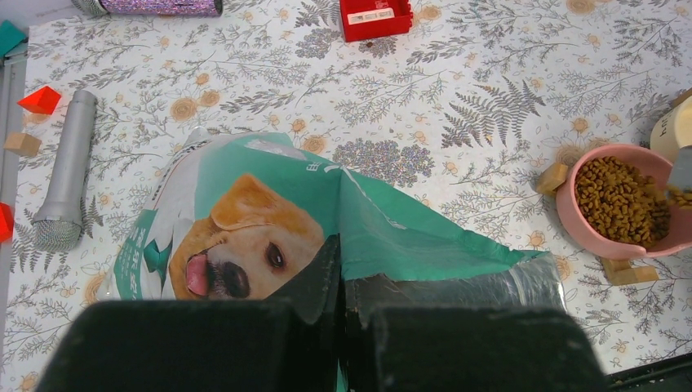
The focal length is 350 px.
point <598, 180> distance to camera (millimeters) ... 382
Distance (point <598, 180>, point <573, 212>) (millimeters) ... 48
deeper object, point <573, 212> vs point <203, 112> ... point <203, 112>
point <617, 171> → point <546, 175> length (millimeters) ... 74
